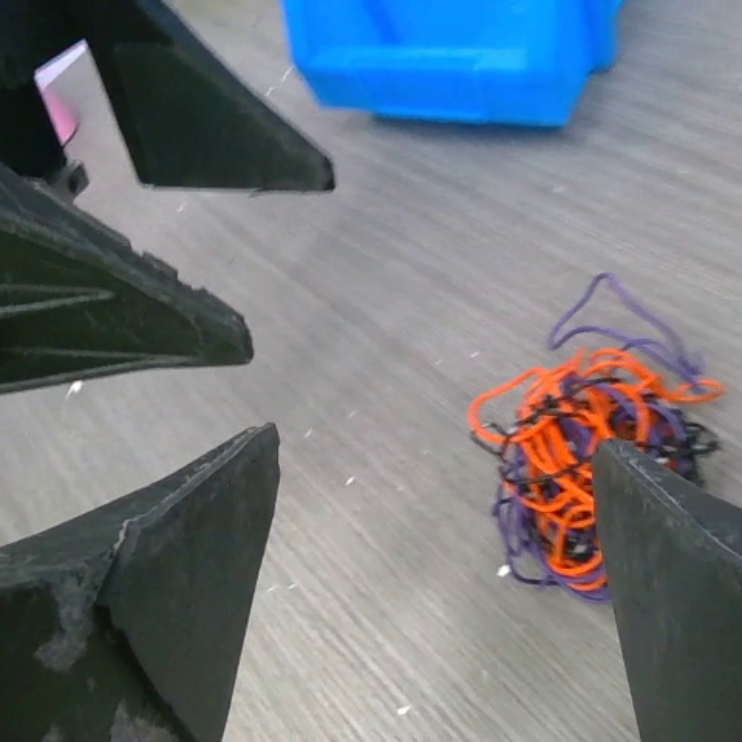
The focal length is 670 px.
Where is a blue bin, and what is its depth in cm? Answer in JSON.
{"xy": [439, 61], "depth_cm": 31.9}
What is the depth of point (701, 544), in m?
0.09
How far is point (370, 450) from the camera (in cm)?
29.7
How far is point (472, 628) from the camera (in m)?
0.25
